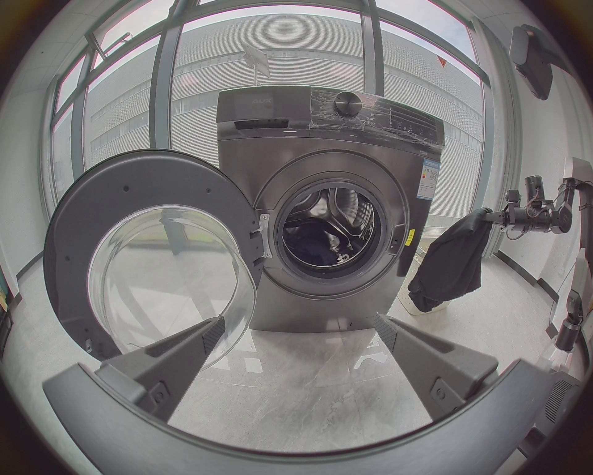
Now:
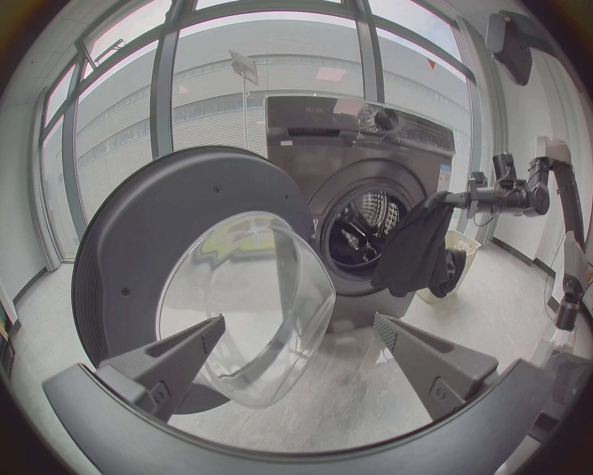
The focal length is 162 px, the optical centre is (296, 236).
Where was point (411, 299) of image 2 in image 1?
[386, 309]
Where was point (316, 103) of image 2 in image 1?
[264, 93]
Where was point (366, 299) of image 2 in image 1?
[334, 302]
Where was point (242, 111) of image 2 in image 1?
hidden
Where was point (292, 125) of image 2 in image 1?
[240, 117]
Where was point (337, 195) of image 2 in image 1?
[289, 189]
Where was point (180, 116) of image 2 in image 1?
[179, 107]
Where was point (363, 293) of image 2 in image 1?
[331, 296]
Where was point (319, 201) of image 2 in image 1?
[270, 195]
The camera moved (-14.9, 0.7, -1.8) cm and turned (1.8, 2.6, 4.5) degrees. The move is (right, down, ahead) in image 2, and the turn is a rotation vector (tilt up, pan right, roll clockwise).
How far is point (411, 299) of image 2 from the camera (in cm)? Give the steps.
In image 1: (386, 309)
Lens distortion: too large to triangulate
Estimated depth ≈ 61.4 cm
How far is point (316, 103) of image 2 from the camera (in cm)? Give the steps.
In image 1: (264, 93)
Lens distortion: too large to triangulate
Estimated depth ≈ 30.1 cm
